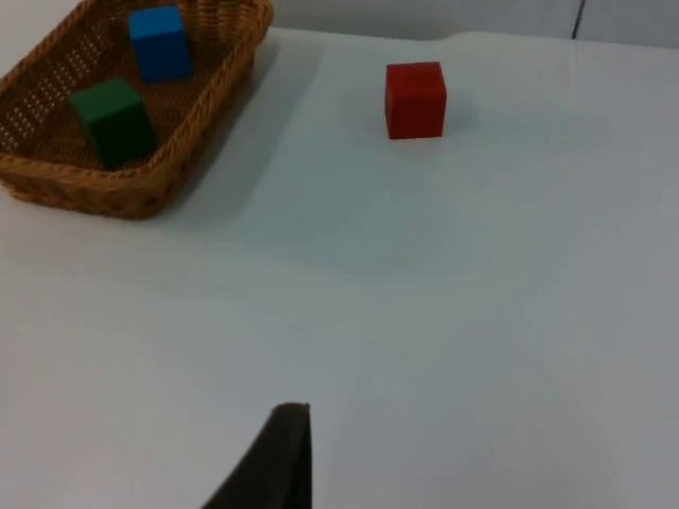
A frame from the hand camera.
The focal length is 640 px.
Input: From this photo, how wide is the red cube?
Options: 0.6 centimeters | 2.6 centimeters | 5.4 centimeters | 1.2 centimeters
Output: 5.4 centimeters
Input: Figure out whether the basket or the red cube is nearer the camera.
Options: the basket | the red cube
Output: the basket
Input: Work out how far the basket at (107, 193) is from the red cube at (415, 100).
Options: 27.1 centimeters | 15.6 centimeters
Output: 27.1 centimeters
